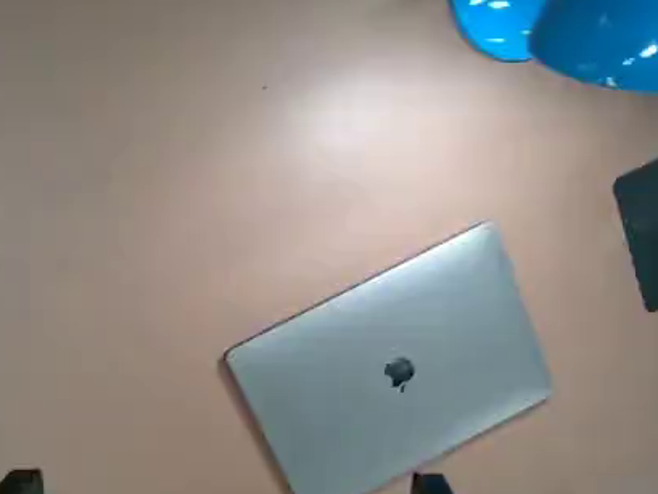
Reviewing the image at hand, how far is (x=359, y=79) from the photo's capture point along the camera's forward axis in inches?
23.92

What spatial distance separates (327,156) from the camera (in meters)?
0.608

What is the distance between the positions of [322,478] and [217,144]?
355 mm

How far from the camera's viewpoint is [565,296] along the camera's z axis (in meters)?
0.696

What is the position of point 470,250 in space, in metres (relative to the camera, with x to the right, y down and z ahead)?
(0.142, 0.004, 0.652)

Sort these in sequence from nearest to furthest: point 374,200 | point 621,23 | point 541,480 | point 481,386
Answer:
point 621,23, point 374,200, point 481,386, point 541,480

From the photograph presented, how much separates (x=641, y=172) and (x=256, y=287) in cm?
42.8

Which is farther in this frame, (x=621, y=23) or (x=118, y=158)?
(x=118, y=158)

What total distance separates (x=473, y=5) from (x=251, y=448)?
1.589ft

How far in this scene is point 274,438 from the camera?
2.029 ft

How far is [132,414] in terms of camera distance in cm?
58.5

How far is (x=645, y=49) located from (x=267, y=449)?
476 mm

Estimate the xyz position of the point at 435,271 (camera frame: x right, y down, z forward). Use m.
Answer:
(0.105, 0.025, 0.644)

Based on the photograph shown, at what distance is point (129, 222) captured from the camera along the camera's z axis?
1.852 ft

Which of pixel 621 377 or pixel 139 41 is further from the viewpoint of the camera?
pixel 621 377

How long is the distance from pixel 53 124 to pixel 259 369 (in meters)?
0.297

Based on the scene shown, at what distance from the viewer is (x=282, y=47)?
0.584 meters

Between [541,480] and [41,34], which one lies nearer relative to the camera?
[41,34]

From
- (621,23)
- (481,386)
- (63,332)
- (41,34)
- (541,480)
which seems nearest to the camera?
(621,23)

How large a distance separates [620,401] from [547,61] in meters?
0.498

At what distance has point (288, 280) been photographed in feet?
2.007

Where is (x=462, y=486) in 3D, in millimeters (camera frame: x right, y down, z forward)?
(146, 265, 691)

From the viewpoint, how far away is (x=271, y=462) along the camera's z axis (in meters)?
0.629
